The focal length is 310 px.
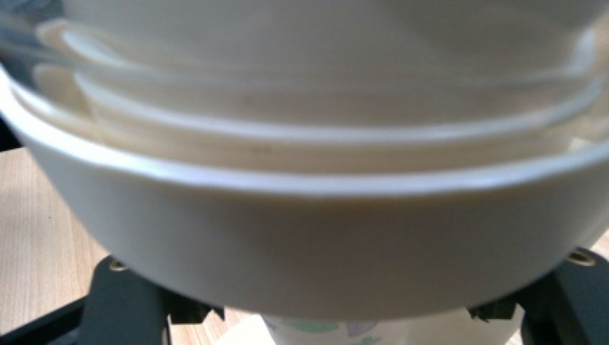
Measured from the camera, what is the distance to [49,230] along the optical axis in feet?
0.87

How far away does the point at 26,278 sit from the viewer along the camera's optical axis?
0.744 feet

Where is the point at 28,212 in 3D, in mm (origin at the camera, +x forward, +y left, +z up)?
(282, 251, -36)

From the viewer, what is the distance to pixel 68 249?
24.8 cm

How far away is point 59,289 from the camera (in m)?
0.22

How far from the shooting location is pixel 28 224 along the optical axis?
0.27 metres

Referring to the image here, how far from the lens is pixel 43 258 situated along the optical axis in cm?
24.1

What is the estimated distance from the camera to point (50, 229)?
0.27 m

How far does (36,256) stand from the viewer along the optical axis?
0.796 feet

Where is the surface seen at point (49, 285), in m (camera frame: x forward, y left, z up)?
(0.222, 0.182, -0.081)

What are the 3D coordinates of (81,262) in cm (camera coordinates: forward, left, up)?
(23.8, 17.1, -6.9)

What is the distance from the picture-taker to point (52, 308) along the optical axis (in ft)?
0.68
